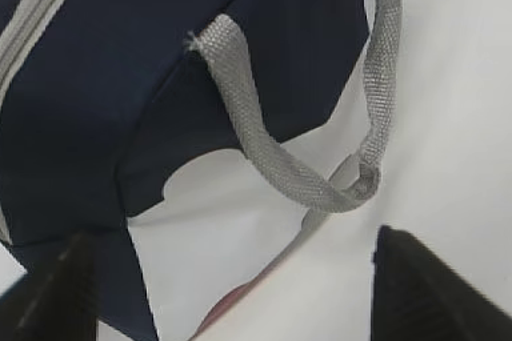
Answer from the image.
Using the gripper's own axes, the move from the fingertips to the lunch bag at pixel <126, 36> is 3.4 centimetres left, 1.4 centimetres up and 11.7 centimetres forward.
